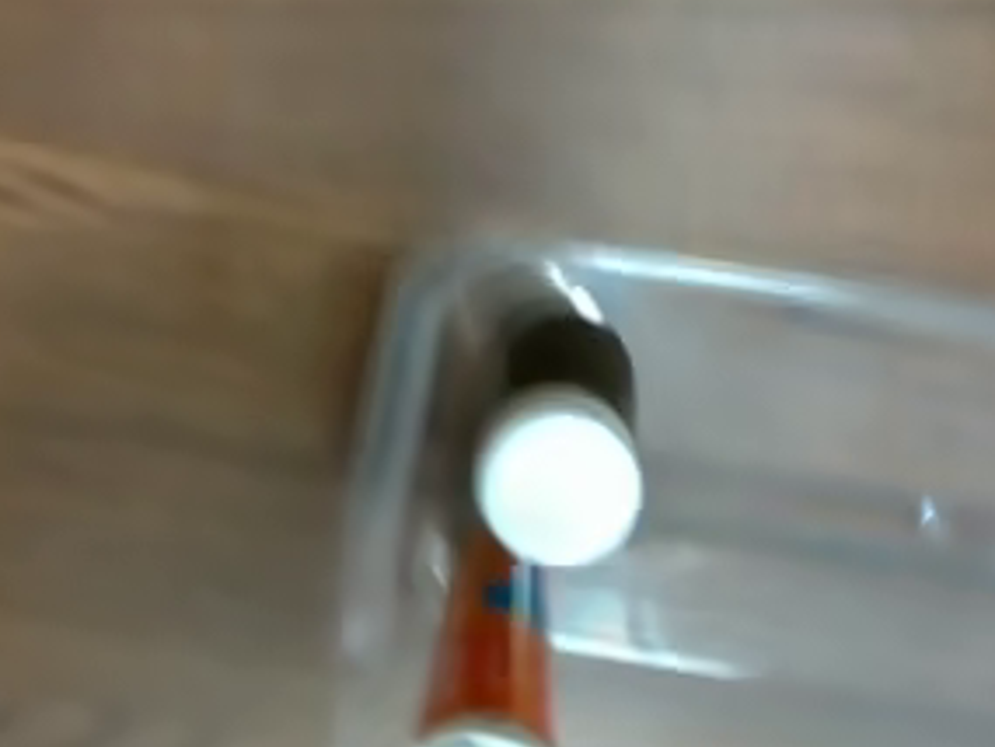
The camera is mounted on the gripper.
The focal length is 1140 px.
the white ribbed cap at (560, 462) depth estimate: 202mm
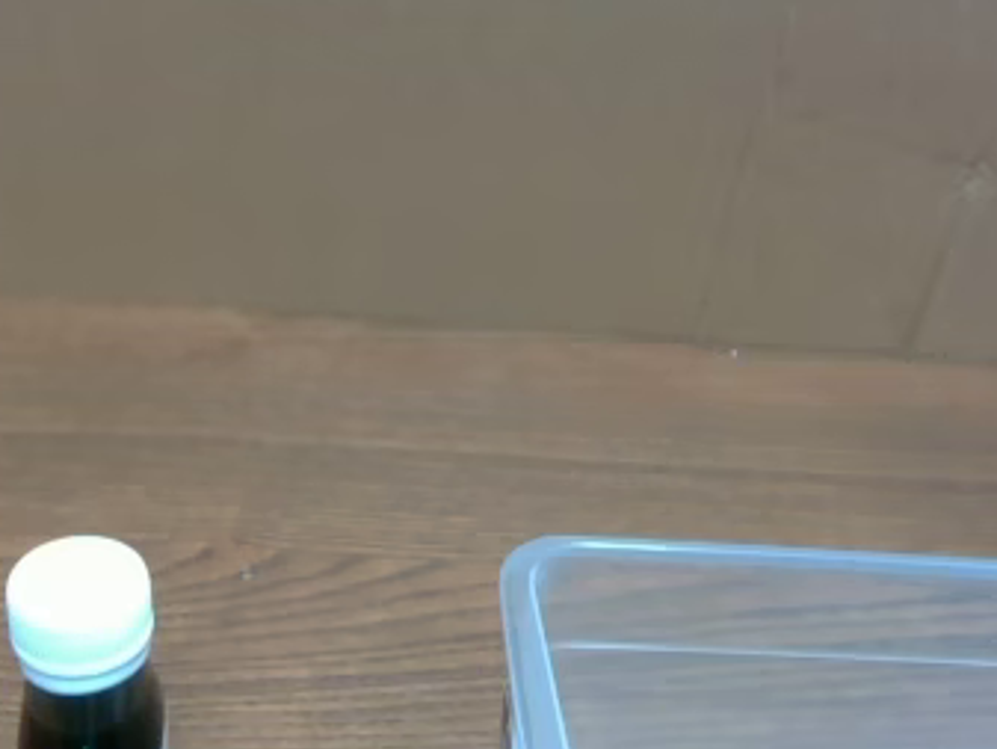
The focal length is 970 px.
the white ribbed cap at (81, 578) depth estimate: 200mm
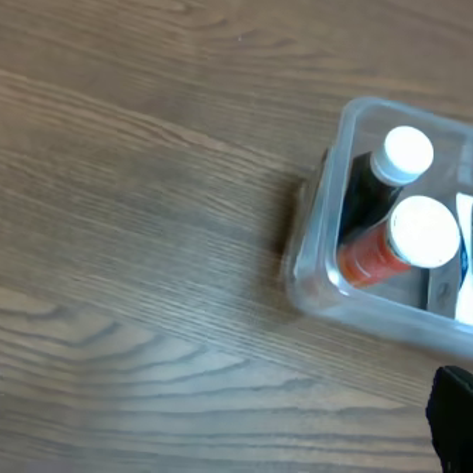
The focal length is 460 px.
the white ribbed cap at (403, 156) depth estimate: 254mm
